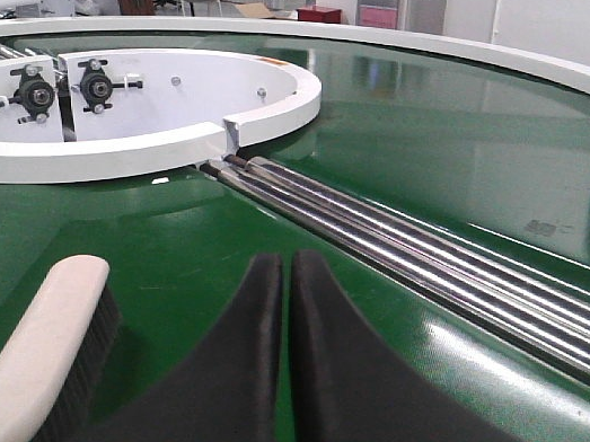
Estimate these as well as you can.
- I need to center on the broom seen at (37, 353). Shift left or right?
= left
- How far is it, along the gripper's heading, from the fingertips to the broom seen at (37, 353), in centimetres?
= 12.0
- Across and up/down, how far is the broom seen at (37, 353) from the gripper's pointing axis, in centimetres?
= 11.9 to the left, 11.7 down
